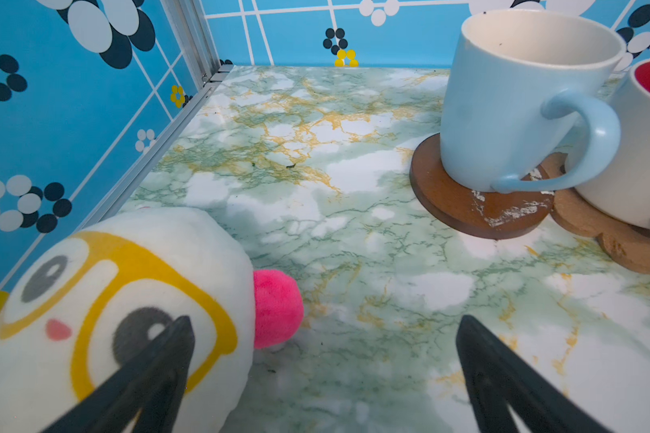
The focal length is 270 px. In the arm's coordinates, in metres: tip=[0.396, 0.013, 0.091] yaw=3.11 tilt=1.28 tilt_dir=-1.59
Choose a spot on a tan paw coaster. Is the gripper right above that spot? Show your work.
Tan paw coaster: at (637, 247)
Where the gripper would land: (328, 388)
Offset right in the image ≈ 0.221 m
Offset up in the image ≈ 0.070 m
Image right, in the arm's axes = (cos(yaw), sin(yaw)) = (cos(3.11), sin(3.11)) = (-1.000, 0.032)
Image up, in the arm's axes = (-sin(yaw), cos(yaw)) = (-0.032, -1.000)
Move = offset right * image right + offset up * image up = 0.221 * (-1.000, 0.032) + 0.070 * (-0.032, -1.000) = (-0.223, -0.063) m
Target = tip + move = (0.396, 0.013) + (-0.223, -0.063) = (0.173, -0.050) m
Distance to move = sqrt((-0.223)^2 + (-0.063)^2) = 0.232 m
Lined up (within 0.02 m)? 0.232 >= 0.02, so no
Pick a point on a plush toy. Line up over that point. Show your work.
Plush toy: at (154, 266)
Where the gripper would land: (328, 388)
Offset right in the image ≈ -0.073 m
Offset up in the image ≈ 0.028 m
Image right, in the arm's axes = (cos(yaw), sin(yaw)) = (cos(3.11), sin(3.11)) = (-1.000, 0.032)
Image up, in the arm's axes = (-sin(yaw), cos(yaw)) = (-0.032, -1.000)
Move = offset right * image right + offset up * image up = -0.073 * (-1.000, 0.032) + 0.028 * (-0.032, -1.000) = (0.072, -0.030) m
Target = tip + move = (0.396, 0.013) + (0.072, -0.030) = (0.468, -0.017) m
Distance to move = sqrt(0.072^2 + (-0.030)^2) = 0.078 m
Lined up before the move (within 0.02 m)? 0.078 >= 0.02, so no
